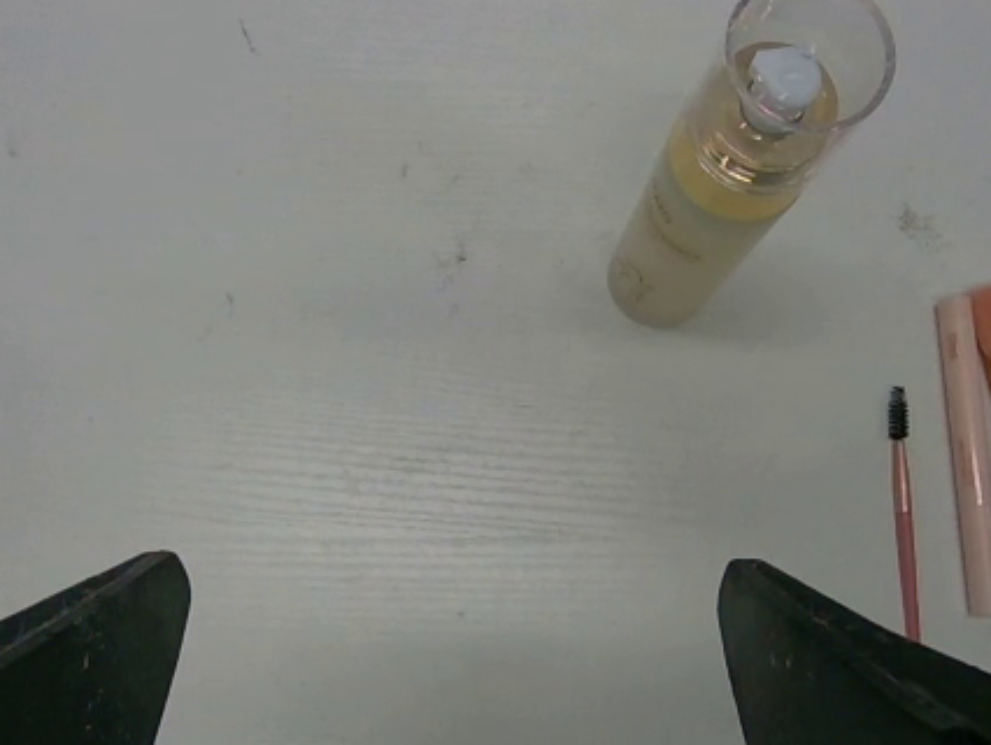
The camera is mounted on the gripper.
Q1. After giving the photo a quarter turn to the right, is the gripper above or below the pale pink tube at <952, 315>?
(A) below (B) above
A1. B

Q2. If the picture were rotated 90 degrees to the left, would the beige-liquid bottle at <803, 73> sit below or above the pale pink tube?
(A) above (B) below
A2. B

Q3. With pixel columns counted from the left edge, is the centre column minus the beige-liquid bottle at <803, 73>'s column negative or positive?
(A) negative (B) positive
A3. A

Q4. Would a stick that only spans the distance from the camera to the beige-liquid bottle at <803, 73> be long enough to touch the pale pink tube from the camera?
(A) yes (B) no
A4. B

